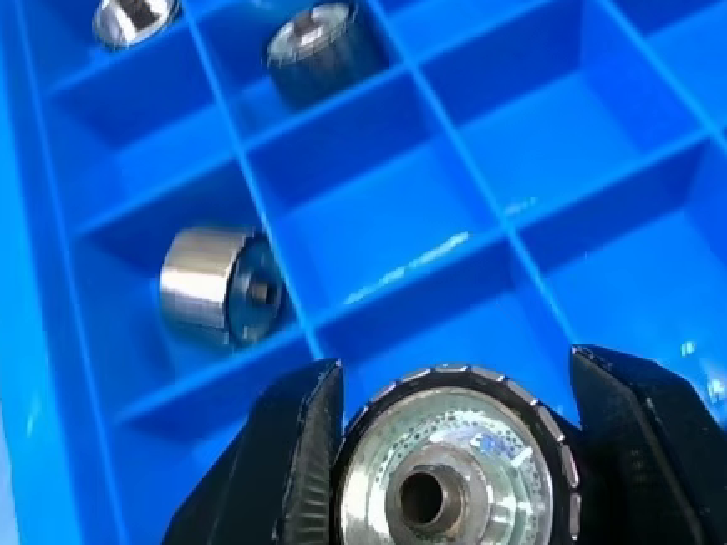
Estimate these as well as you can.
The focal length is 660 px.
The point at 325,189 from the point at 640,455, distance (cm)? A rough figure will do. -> Approx. 14 cm
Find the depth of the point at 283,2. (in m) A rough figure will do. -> Approx. 0.20 m
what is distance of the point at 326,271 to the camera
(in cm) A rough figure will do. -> Approx. 19 cm
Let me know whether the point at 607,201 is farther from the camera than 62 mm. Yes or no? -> Yes
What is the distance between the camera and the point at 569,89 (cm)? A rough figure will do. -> Approx. 19 cm
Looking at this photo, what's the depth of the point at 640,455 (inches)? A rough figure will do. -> Approx. 3 in
